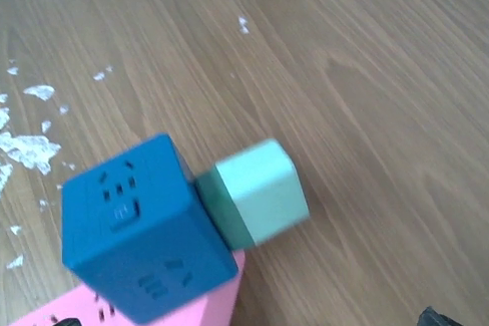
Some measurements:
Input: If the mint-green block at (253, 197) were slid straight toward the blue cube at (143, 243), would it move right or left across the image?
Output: left
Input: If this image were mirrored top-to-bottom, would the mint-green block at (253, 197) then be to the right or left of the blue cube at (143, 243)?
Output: right
